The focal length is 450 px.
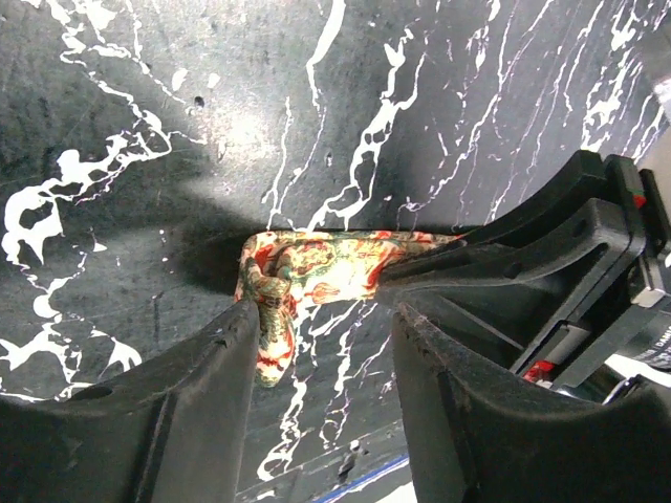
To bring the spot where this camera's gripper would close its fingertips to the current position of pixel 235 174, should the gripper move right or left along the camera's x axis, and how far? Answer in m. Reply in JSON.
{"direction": "left", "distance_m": 0.035}

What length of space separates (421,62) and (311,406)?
0.695ft

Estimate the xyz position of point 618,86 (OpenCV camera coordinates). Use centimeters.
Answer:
(20.1, -11.7, 32.1)

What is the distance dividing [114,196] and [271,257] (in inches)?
2.67

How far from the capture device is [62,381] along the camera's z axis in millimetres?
176

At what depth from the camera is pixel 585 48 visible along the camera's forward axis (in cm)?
27.3

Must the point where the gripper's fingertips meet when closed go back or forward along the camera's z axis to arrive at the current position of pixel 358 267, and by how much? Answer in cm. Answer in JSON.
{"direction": "forward", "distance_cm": 8.8}

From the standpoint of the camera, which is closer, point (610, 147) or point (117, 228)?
point (117, 228)

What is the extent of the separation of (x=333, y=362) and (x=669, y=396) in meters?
0.256

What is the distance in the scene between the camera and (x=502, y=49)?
231 mm

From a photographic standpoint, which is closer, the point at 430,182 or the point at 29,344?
the point at 29,344

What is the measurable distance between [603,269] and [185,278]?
163 mm

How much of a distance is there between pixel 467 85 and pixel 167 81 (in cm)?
14.9

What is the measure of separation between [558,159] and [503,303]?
0.161 meters

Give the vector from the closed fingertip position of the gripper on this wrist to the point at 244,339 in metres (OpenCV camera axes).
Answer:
(-0.021, 0.005, -0.025)

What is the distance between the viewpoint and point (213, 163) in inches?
6.65

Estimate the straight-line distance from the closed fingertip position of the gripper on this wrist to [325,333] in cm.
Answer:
11.7

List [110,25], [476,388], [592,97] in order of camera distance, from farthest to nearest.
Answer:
[592,97], [110,25], [476,388]

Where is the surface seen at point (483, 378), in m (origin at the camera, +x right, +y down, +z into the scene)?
(0.027, 0.023, 0.082)

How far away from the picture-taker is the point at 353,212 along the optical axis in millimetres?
226

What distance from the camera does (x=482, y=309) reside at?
22.1 cm

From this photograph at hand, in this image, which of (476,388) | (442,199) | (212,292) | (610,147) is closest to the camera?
(476,388)

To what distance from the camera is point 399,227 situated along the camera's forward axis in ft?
0.832

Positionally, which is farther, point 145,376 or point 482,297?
point 482,297

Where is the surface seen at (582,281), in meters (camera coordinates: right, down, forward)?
(0.095, 0.012, 0.174)

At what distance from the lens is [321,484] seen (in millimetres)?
360

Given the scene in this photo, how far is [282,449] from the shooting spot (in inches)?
11.71
